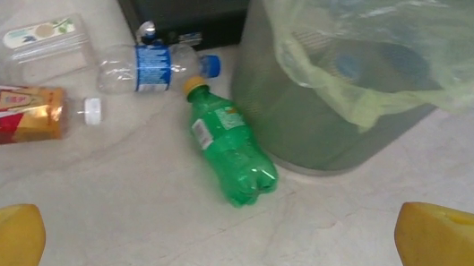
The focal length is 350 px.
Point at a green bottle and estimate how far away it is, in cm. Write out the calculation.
Pixel: (236, 149)
Edge pixels: (187, 81), (259, 195)
Size in pixels = √((259 - 187)² + (195 - 81)²) = 135 px
Physical size ≈ 15.7 cm
Depth = focal length × physical size / size in pixels = 350 × 15.7 / 135 = 40.7 cm
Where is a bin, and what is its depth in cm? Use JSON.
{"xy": [311, 116], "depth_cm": 33.3}
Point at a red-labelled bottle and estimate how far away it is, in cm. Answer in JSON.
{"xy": [11, 115], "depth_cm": 34.3}
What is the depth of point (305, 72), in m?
0.26
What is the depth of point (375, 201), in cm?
42.0
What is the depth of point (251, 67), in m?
0.38
